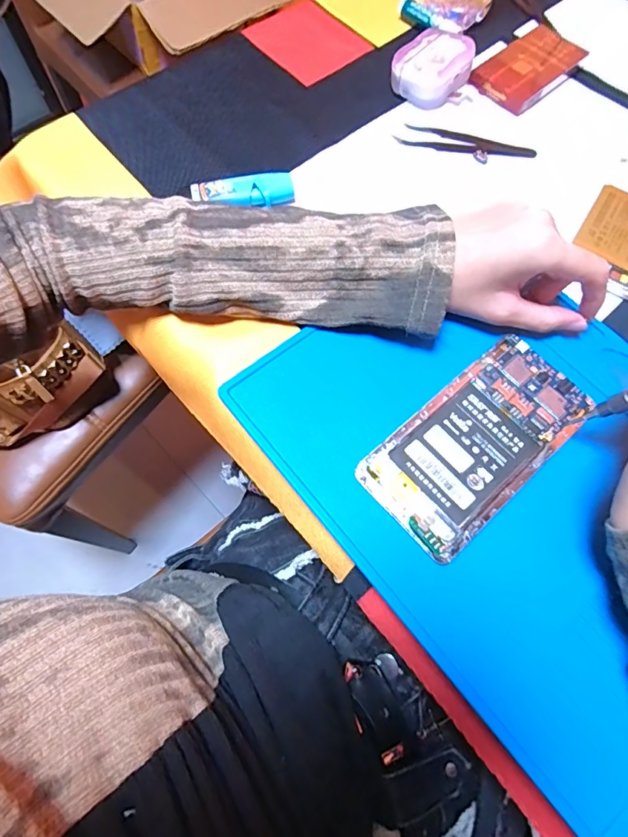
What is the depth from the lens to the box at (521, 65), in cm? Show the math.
Edge pixels: (489, 99), (564, 38)
Real size across the line of sight: about 8.5 cm
Size in the image = sqrt((564 - 489)^2 + (99 - 38)^2) = 97 px
Focal length: about 450 px
Depth = focal length * real size / size in the image = 450 * 8.5 / 97 = 39.4 cm
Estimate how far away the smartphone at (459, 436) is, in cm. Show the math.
Edge pixels: (395, 521), (552, 366)
Real size across the line of sight: about 12.9 cm
Size in the image = sqrt((552 - 395)^2 + (521 - 366)^2) = 221 px
Depth = focal length * real size / size in the image = 450 * 12.9 / 221 = 26.3 cm
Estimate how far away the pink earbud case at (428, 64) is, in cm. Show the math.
Edge pixels: (391, 69), (472, 69)
Real size across the line of sight: about 6.8 cm
Size in the image = 472 - 391 = 81 px
Depth = focal length * real size / size in the image = 450 * 6.8 / 81 = 37.8 cm
